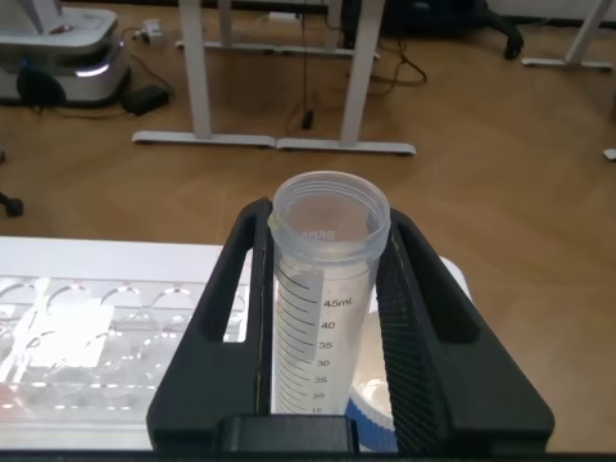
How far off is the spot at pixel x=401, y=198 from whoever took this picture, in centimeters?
roughly 159.7 cm
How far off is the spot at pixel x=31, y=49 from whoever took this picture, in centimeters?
roughly 166.2 cm
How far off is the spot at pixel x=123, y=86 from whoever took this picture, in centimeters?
roughly 199.4 cm
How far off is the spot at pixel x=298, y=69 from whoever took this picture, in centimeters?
roughly 226.8 cm
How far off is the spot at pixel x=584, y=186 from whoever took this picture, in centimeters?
roughly 174.1 cm
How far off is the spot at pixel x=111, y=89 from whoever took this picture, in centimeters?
roughly 187.7 cm
